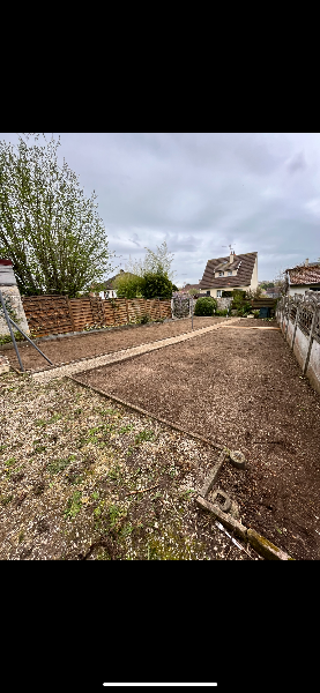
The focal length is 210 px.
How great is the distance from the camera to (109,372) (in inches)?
197

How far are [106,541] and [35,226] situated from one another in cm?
1250

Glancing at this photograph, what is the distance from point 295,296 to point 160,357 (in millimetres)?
5029

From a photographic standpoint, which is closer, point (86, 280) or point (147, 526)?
point (147, 526)

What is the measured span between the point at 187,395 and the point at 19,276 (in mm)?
10902

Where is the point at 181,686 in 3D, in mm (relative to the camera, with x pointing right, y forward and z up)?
(87, 830, -1347)

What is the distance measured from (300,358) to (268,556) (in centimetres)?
455

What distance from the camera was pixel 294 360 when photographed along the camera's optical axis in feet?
18.0

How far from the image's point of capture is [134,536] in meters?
1.51

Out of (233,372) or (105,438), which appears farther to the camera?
(233,372)

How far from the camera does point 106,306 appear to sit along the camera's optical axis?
12352 mm

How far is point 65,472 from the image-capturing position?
2.14 meters

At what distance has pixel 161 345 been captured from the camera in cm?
755

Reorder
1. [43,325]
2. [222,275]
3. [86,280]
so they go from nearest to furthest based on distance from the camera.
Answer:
[43,325], [86,280], [222,275]

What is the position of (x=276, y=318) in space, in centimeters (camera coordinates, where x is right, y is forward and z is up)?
(756, 1359, 183)

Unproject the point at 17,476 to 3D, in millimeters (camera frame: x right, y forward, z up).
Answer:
(-1445, 2131, -1321)

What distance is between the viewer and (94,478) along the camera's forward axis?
80.4 inches

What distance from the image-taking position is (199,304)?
19.0 m

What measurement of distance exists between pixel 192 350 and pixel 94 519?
558 centimetres

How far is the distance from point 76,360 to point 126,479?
4299 millimetres

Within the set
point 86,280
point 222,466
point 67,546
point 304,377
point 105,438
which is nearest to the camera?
point 67,546

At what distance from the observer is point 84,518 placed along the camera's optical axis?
5.51 feet
